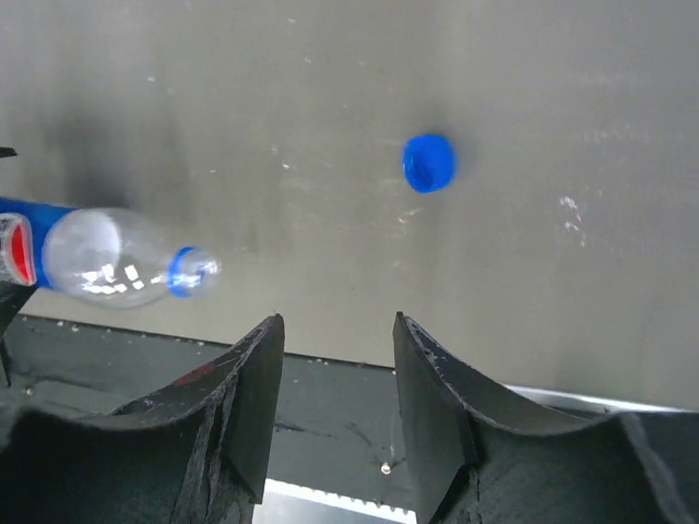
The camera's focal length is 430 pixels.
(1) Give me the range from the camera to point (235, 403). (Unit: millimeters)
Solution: 81
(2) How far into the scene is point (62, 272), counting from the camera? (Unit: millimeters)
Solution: 240
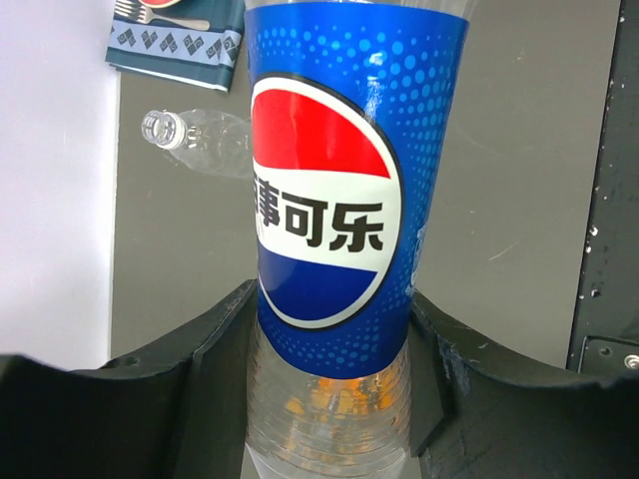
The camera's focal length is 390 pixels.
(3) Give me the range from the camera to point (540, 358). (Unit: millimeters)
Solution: 379
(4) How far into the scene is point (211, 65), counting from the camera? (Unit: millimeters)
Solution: 564
